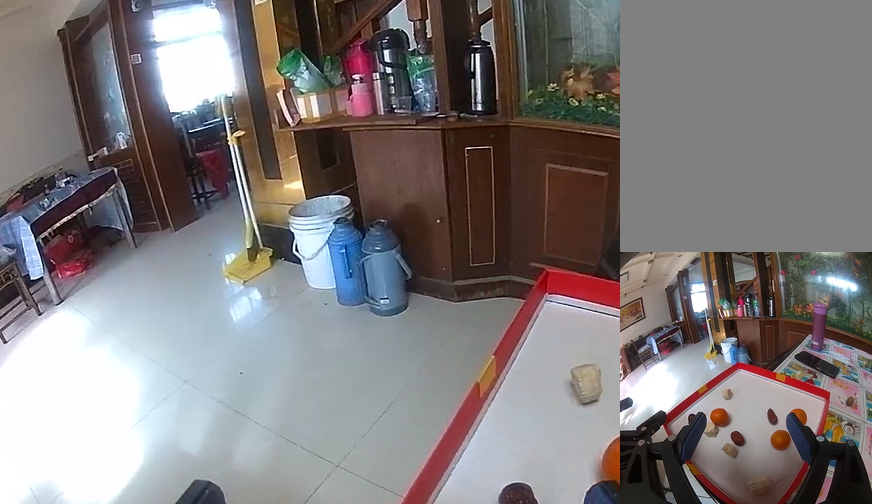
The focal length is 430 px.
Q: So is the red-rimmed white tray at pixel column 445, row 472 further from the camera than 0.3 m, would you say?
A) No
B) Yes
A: A)
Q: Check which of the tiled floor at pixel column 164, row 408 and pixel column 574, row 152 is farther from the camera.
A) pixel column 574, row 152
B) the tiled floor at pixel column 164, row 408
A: B)
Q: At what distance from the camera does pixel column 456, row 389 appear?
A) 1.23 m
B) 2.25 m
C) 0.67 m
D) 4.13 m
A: A)
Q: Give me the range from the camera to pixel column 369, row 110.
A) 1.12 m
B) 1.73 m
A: B)
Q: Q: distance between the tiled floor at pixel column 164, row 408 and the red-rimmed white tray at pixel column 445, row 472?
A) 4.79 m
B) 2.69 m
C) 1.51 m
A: C)
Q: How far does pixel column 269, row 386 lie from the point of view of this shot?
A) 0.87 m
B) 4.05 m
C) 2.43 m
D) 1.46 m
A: D)
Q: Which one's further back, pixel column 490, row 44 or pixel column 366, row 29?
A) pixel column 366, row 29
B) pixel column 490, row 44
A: A)
